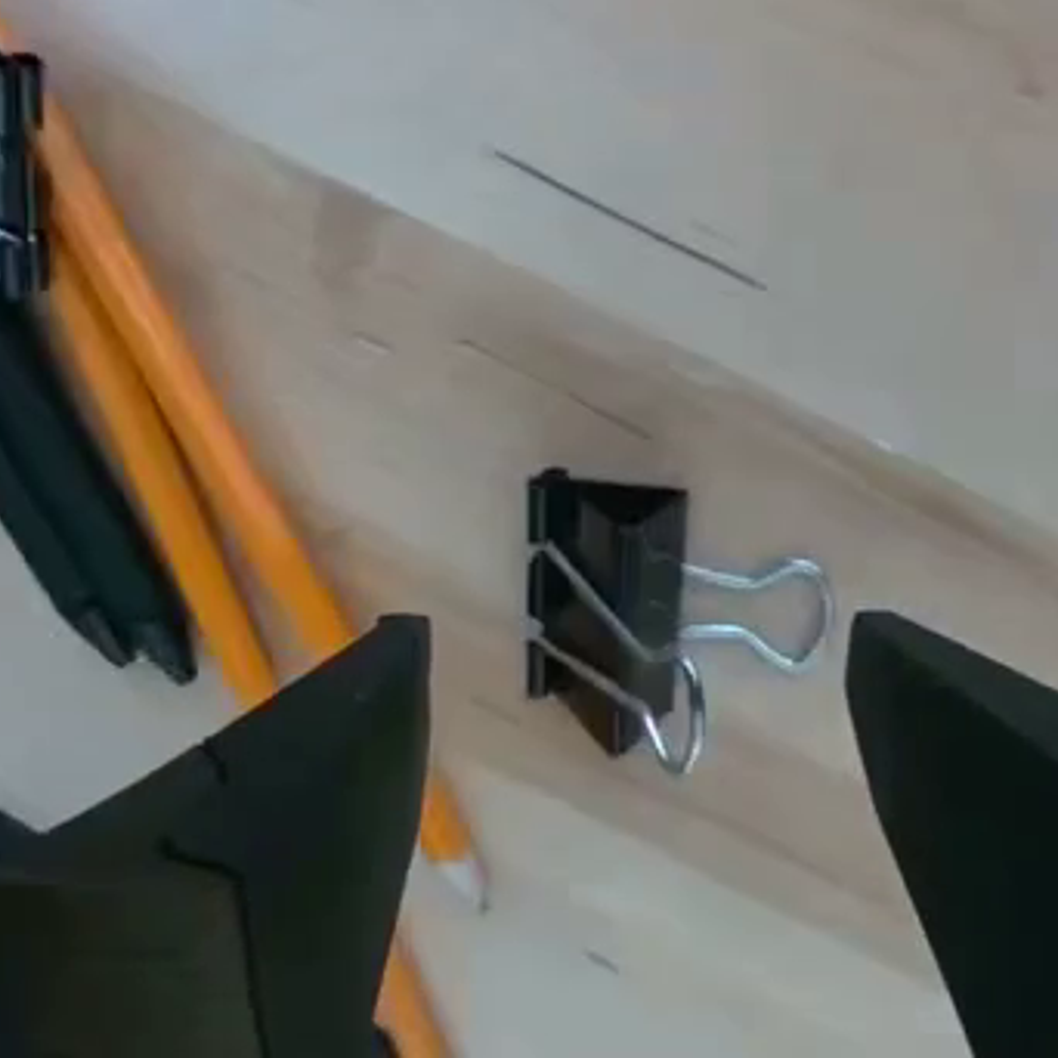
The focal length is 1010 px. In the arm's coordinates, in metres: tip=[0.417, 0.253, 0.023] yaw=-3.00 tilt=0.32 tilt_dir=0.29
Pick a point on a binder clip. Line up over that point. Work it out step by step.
Binder clip: pixel (607, 530)
Where the gripper would land: (707, 561)
Error right in the image ≈ -0.011 m
Error up in the image ≈ 0.006 m
Image right, in the arm's axes = (cos(yaw), sin(yaw)) = (cos(-3.00), sin(-3.00)) = (-0.990, -0.141)
Image up, in the arm's axes = (-sin(yaw), cos(yaw)) = (0.141, -0.990)
Move = error right × image right + error up × image up = -0.011 × (-0.990, -0.141) + 0.006 × (0.141, -0.990) = (0.012, -0.004) m
Goal = tip + move = (0.417, 0.253) + (0.012, -0.004) = (0.429, 0.249) m
Length of the move = √(0.012² + (-0.004)²) = 0.013 m
Lined up before moving (within 0.02 m)? 0.013 < 0.02, so yes
